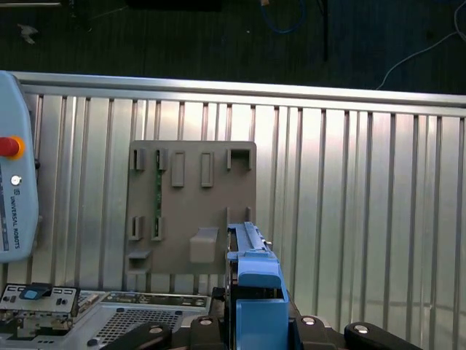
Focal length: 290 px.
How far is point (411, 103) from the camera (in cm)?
49.0
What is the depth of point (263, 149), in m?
0.48
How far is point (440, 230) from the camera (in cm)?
48.4
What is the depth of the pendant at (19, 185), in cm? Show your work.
Actual span: about 26.7 cm
Endpoints: (19, 86), (19, 259)
Apparent span = 259 - 86 = 173 px
Distance from the camera = focal length * actual span / apparent span = 290 * 26.7 / 173 = 44.8 cm
